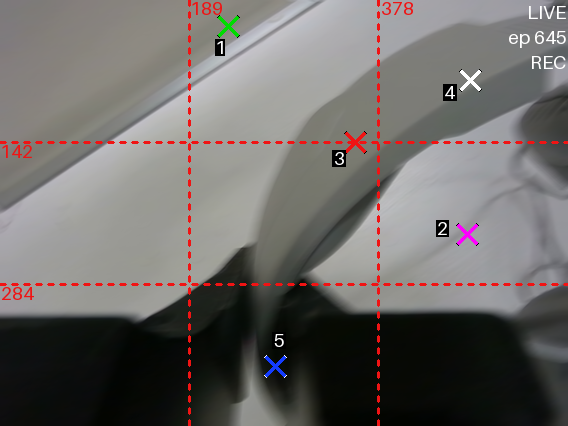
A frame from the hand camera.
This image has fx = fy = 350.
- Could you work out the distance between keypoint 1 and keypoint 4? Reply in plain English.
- Roughly 0.504 m in a straight line.
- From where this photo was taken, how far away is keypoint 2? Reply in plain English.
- Keypoint 2 sits about 0.407 m away.
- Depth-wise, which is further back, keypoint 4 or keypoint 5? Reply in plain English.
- That would be keypoint 5.
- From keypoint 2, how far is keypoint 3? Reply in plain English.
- Looks like 0.379 m.
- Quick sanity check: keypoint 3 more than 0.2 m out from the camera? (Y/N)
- N
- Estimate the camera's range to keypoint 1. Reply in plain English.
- Close to 0.497 m.
